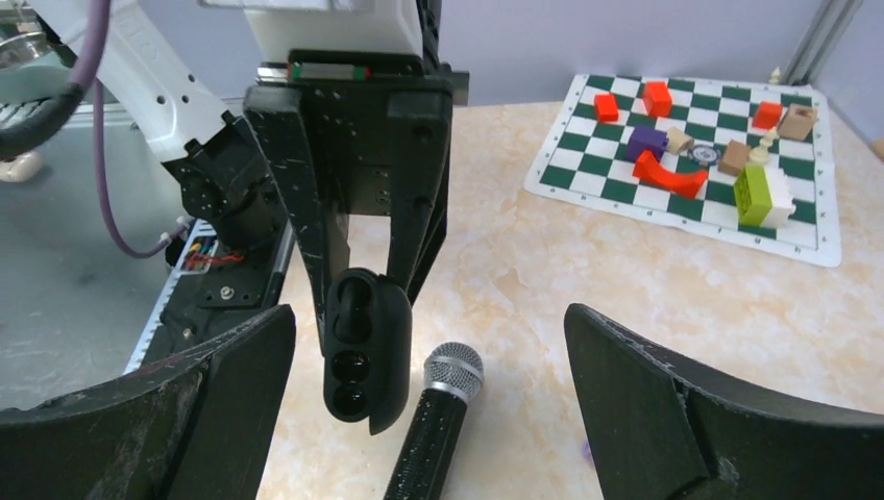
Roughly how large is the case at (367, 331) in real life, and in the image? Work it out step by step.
Actual span: about 6.3 cm
Opposite edges: (363, 418), (371, 272)
Span in pixels = sqrt((371 - 363)^2 + (418 - 272)^2) = 146 px
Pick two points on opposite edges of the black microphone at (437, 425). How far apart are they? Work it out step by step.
Actual span: about 3.8 cm
Opposite edges: (413, 418), (460, 432)
Span in pixels = sqrt((460 - 413)^2 + (432 - 418)^2) = 49 px
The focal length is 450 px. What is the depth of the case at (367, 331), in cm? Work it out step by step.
Distance = focal length * actual span / span in pixels = 450 * 6.3 / 146 = 19.4 cm
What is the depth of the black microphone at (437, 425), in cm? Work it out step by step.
Distance = focal length * actual span / span in pixels = 450 * 3.8 / 49 = 34.9 cm
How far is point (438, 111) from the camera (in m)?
0.155
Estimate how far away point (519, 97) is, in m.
0.728
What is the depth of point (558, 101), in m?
0.732
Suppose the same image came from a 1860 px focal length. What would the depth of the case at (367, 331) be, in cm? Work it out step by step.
Distance = focal length * actual span / span in pixels = 1860 * 6.3 / 146 = 80.3 cm
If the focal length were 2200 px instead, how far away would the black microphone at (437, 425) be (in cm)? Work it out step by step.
Distance = focal length * actual span / span in pixels = 2200 * 3.8 / 49 = 170.6 cm
